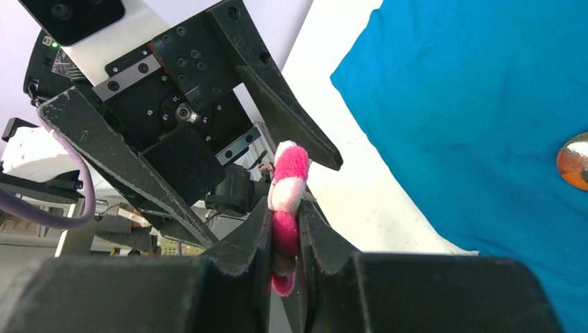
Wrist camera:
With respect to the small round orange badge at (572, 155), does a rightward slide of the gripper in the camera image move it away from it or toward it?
Toward it.
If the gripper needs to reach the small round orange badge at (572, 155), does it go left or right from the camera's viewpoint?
Right.
